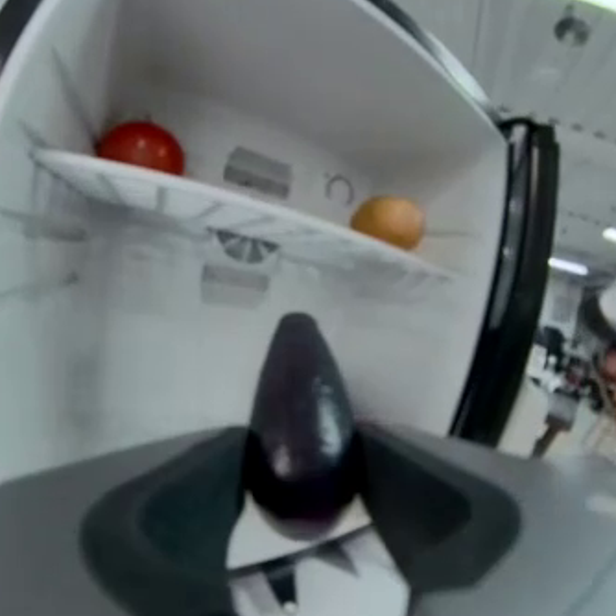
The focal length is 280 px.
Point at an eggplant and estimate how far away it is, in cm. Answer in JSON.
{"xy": [303, 417], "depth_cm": 9.2}
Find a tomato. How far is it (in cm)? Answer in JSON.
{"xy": [141, 146], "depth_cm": 20.1}
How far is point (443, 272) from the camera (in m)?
0.265
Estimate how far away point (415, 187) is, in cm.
32.6
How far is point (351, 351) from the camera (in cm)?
38.7
